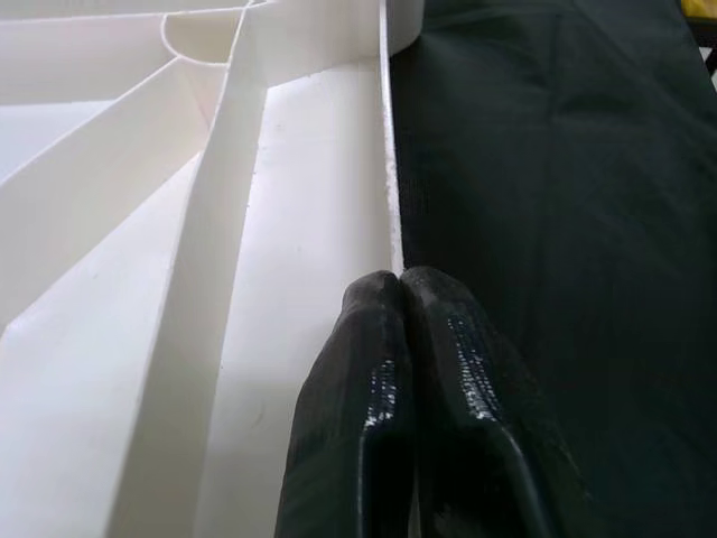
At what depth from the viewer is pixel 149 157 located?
0.17 metres

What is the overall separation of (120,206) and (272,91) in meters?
0.09

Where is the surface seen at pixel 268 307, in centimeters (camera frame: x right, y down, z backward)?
(-3.0, 1.3, -14.4)

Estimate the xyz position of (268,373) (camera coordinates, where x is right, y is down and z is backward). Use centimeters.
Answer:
(-2.7, 3.1, -13.1)

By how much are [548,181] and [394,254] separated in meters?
0.10

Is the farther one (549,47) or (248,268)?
(549,47)

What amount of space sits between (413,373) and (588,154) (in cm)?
15.6

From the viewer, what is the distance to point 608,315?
14.2 cm

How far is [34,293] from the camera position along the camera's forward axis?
15.1 cm

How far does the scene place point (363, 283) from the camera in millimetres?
89

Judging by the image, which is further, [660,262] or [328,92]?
[328,92]

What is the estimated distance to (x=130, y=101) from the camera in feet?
0.53

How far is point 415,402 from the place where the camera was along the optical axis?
0.215 ft

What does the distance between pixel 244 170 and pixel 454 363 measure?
136 mm

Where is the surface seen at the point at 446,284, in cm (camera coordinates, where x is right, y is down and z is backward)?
(1.5, 0.3, -8.0)

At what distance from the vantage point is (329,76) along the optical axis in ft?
0.71

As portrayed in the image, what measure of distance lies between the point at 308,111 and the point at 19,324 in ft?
0.45

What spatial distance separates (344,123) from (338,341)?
0.14 meters

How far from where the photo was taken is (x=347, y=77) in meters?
0.21

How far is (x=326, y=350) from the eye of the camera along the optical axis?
7.2 centimetres
